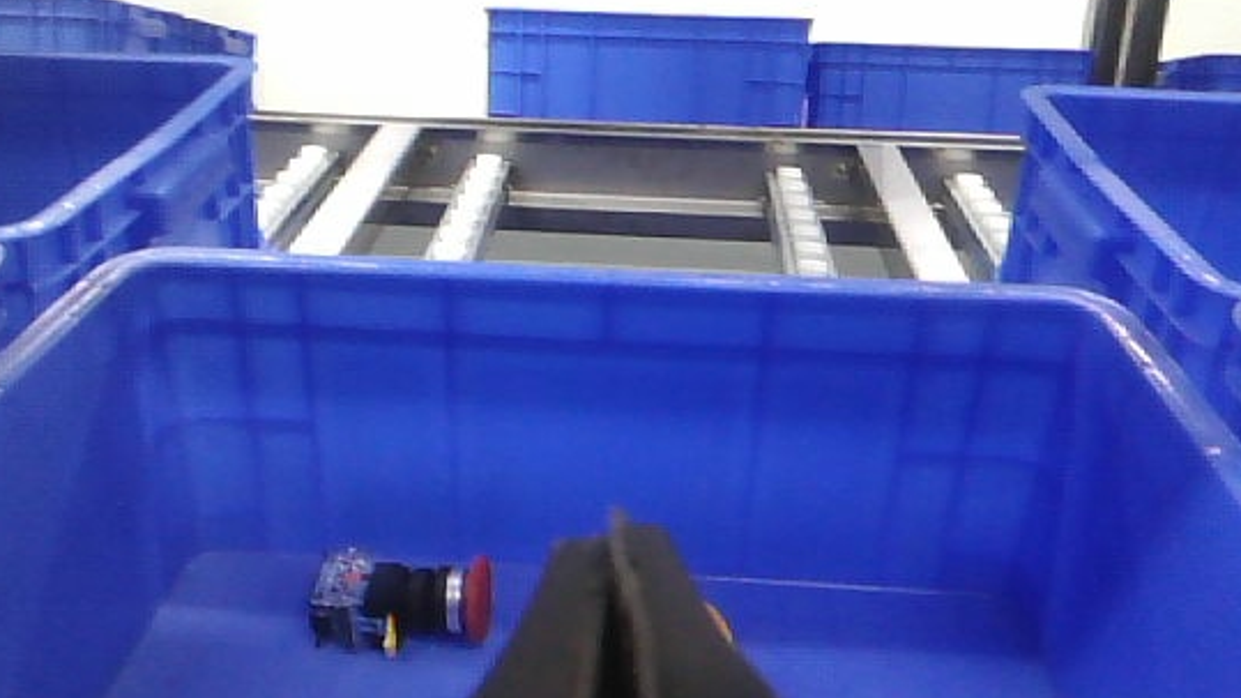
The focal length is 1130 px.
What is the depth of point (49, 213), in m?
0.536
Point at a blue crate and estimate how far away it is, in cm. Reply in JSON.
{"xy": [558, 63], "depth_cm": 150.5}
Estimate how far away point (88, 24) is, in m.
1.552
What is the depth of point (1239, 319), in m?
0.467
